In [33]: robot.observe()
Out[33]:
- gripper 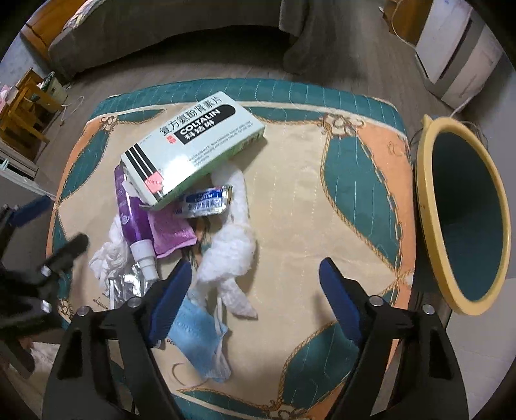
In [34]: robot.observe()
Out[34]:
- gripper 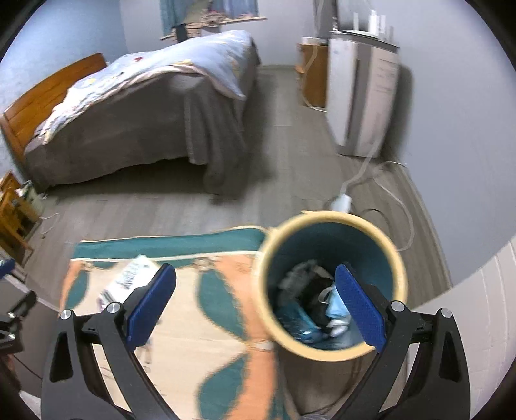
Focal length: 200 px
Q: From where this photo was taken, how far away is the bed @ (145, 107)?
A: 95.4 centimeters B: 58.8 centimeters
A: B: 58.8 centimeters
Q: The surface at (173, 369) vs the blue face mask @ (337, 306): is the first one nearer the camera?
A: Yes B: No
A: A: Yes
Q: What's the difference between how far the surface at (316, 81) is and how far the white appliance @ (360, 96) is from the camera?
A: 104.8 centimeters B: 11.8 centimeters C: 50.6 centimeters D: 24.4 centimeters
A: C: 50.6 centimeters
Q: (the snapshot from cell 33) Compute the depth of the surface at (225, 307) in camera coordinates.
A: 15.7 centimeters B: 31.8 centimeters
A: A: 15.7 centimeters
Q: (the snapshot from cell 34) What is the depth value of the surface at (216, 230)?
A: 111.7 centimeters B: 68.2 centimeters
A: B: 68.2 centimeters
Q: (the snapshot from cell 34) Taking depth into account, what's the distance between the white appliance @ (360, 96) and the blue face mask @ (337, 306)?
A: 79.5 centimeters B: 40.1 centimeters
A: A: 79.5 centimeters
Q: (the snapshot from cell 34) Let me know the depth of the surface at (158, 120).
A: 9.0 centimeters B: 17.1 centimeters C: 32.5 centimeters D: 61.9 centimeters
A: D: 61.9 centimeters
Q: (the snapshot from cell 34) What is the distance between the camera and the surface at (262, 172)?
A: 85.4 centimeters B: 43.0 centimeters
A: A: 85.4 centimeters
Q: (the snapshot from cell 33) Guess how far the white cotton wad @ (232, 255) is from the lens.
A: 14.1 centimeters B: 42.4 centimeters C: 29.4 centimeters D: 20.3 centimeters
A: A: 14.1 centimeters
